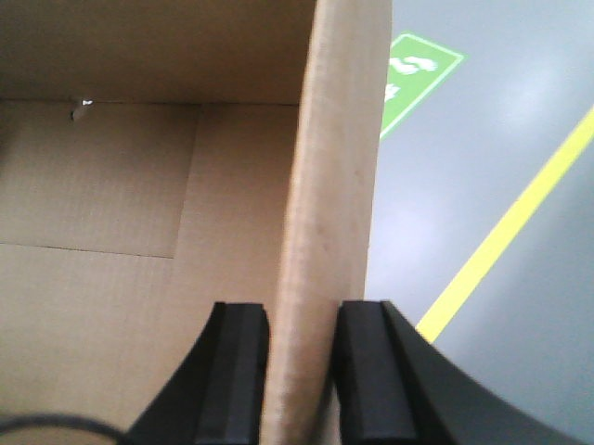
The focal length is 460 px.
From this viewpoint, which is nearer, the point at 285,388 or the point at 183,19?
the point at 285,388

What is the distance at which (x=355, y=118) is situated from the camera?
0.13 meters

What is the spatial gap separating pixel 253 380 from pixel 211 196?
0.26m

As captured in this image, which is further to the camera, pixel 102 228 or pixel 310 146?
pixel 102 228

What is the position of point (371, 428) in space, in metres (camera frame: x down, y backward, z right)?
(0.036, -0.075, 0.012)

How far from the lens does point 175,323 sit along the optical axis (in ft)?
1.05

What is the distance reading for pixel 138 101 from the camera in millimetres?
358

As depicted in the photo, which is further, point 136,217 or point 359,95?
point 136,217

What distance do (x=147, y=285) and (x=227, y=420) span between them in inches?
10.73

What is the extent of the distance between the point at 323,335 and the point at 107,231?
28.8 cm

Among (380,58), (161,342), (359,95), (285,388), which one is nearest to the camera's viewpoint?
(285,388)

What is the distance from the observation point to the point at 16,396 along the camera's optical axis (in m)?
0.33

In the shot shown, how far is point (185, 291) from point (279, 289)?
250 millimetres

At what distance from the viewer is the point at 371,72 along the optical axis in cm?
17.4

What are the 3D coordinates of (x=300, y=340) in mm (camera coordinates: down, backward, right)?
(26, -88, 1)

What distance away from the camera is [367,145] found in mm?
173

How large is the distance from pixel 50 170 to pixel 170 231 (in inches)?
4.78

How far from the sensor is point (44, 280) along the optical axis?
0.35 metres

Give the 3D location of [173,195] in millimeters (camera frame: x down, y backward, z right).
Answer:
(-9, -344, -92)

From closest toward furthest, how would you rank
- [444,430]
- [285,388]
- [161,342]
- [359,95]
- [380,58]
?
[444,430]
[285,388]
[359,95]
[380,58]
[161,342]

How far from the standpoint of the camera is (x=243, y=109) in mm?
340

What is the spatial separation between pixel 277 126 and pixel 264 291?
0.404 feet

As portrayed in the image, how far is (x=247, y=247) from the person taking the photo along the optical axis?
32.2cm
